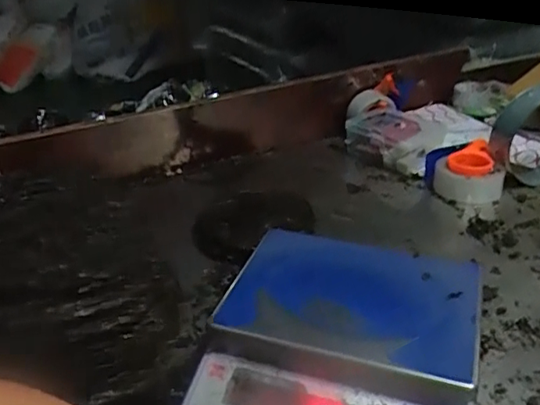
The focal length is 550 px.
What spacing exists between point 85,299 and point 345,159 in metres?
0.775

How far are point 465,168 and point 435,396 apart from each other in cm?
60.6

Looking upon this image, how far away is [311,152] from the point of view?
1.211m

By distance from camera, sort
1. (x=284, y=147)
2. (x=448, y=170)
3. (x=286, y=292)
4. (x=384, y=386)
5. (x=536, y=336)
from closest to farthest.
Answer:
(x=384, y=386)
(x=286, y=292)
(x=536, y=336)
(x=448, y=170)
(x=284, y=147)

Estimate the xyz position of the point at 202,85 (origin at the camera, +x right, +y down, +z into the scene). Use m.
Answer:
(-0.228, -0.391, 1.832)

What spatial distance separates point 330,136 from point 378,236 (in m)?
0.345

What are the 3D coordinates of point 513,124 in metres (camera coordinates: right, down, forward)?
(0.436, -0.139, 0.990)

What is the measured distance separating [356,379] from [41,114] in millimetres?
1921

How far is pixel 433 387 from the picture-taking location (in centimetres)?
52.4

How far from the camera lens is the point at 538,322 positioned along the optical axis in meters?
0.733

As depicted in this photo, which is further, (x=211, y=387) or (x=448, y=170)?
(x=448, y=170)

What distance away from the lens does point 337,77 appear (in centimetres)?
120.9

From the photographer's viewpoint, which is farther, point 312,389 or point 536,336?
point 536,336

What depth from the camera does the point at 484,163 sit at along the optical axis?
1.050 m

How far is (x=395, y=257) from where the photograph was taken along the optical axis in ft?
2.238

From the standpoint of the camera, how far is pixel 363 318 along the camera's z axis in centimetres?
58.8

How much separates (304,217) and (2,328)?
0.555 m

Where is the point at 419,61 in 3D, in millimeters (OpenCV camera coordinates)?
(333, -315, 1231)

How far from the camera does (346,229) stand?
3.221ft

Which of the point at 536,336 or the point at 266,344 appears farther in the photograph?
the point at 536,336

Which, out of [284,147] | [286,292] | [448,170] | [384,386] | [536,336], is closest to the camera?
[384,386]

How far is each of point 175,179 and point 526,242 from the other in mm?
652

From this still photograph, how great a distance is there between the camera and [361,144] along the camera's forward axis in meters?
1.161
